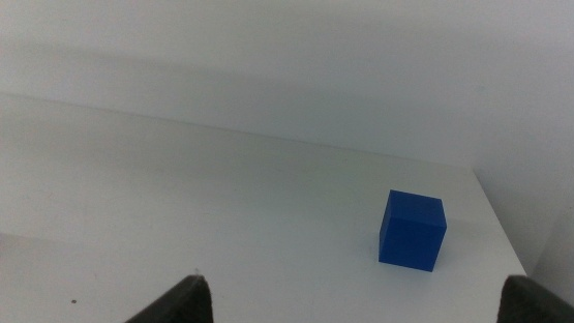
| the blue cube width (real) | 2 inches. |
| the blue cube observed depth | 16 inches. |
